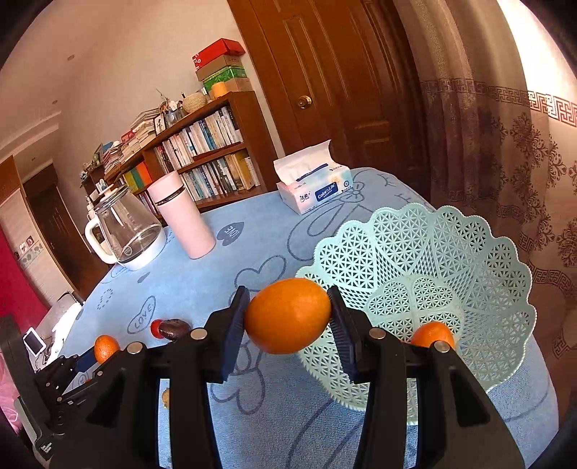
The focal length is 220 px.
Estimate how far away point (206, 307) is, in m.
0.283
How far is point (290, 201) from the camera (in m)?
0.422
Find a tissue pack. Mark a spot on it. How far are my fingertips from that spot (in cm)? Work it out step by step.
Where the fingertips would meet: at (288, 297), depth: about 12.9 cm
Tissue pack: at (311, 179), depth: about 39.8 cm
Forward = object depth - fingertip depth = 39.8 - 12.9 = 26.9 cm
Right of the fingertips: about 4.5 cm
Down from the fingertips: about -14.1 cm
Straight-line distance = sqrt(forward^2 + right^2 + down^2) = sqrt(26.9^2 + 4.5^2 + (-14.1)^2) = 30.7 cm
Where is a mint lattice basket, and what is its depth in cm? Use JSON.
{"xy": [411, 266], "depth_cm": 21.9}
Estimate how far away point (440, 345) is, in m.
0.062
